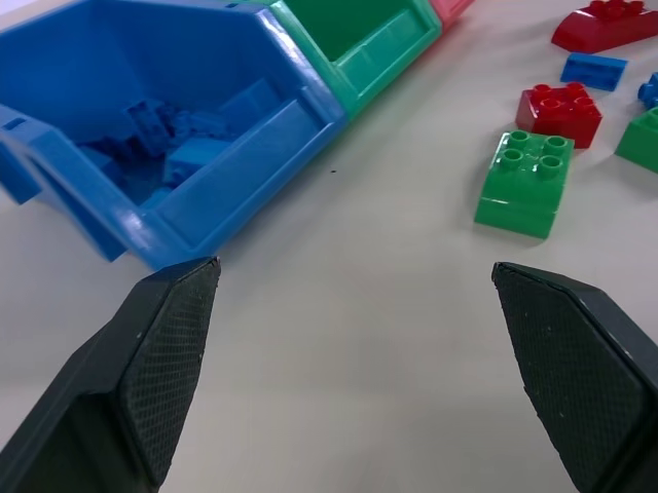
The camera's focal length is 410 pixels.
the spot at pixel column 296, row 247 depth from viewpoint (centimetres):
19.6
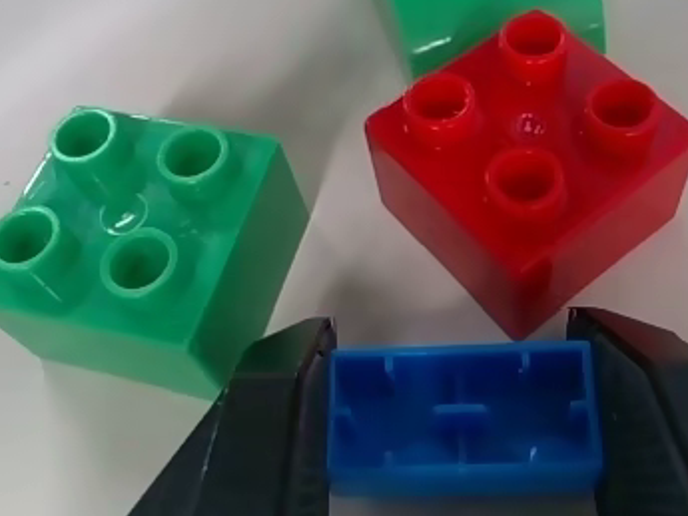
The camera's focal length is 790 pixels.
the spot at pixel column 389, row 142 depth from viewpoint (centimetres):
10.4
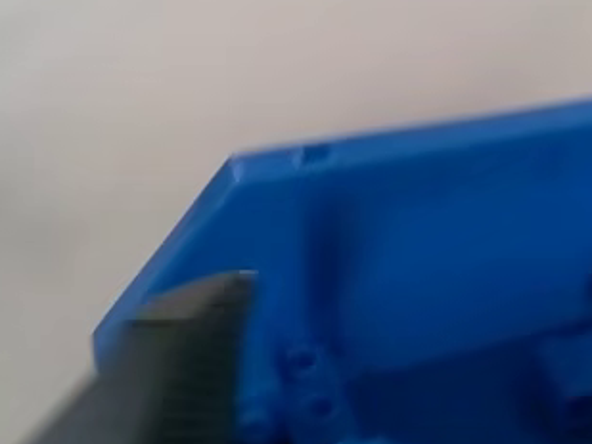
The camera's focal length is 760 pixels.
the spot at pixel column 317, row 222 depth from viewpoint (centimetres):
17.7
